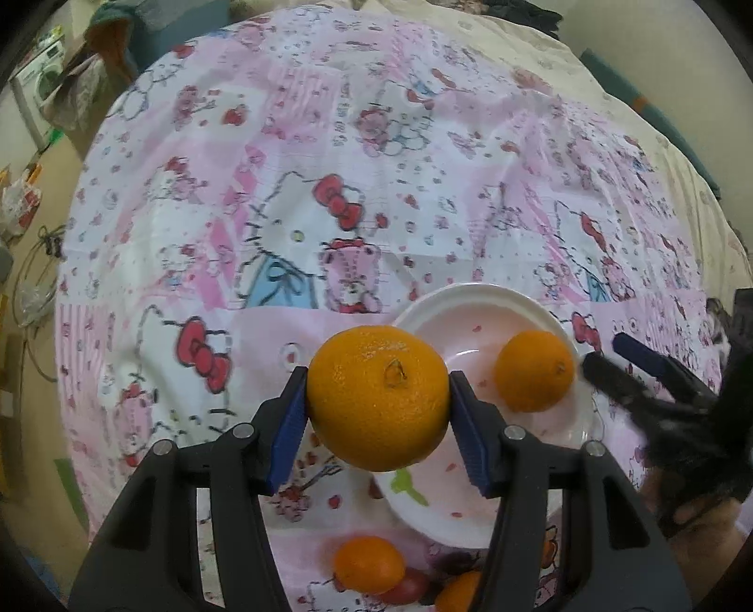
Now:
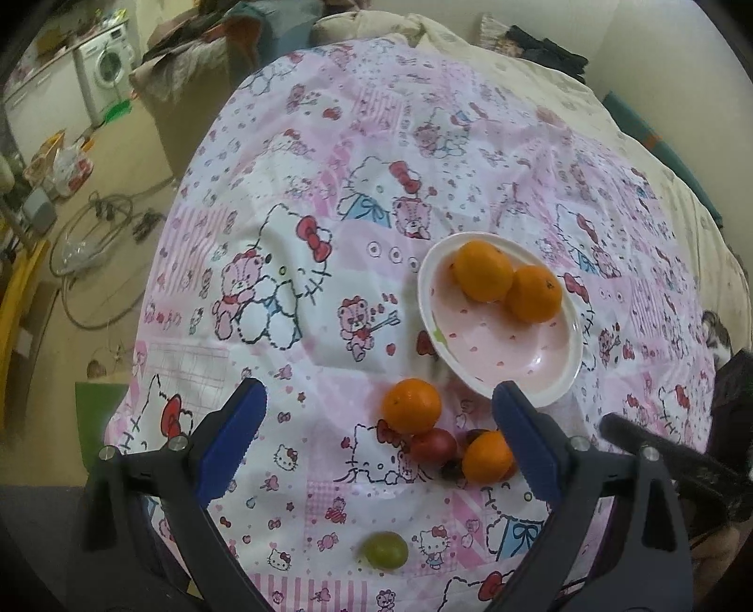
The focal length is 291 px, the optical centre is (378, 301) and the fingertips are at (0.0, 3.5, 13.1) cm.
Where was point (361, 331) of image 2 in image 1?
[290, 491]
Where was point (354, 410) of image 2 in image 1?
[304, 568]
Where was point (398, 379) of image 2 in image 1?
[351, 529]
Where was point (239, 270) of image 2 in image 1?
[128, 419]
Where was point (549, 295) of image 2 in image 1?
[558, 381]
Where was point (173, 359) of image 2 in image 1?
[111, 506]
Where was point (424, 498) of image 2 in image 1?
out of view
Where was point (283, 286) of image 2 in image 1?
[181, 437]
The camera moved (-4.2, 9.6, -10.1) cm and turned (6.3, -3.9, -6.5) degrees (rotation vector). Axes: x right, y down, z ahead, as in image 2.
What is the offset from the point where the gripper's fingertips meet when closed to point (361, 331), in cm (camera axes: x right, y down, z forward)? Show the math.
Match in image 1: (290, 491)
Lens distortion: too large to triangulate
Depth by eye ≈ 23.0 cm
Right of the camera = (x − centre x) × depth / focal length = (361 − 378) × 23.0 / 291 = -1.3 cm
Down from the camera = (y − centre y) × depth / focal length = (331 − 301) × 23.0 / 291 = 2.4 cm
Offset = (right, down, depth) − fingertips = (-1.3, 2.4, 23.0) − (0.0, 3.5, 13.1) = (-1.3, -1.1, 9.9) cm
Between the fingers? no
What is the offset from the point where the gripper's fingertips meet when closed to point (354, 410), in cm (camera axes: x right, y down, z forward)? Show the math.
Match in image 1: (304, 568)
Lens distortion: too large to triangulate
Depth by eye ≈ 20.5 cm
Right of the camera ≈ -1.7 cm
Down from the camera ≈ 8.1 cm
Offset = (right, down, depth) − fingertips = (-1.7, 8.1, 20.5) − (0.0, 3.5, 13.1) = (-1.7, 4.6, 7.4) cm
Between the fingers? no
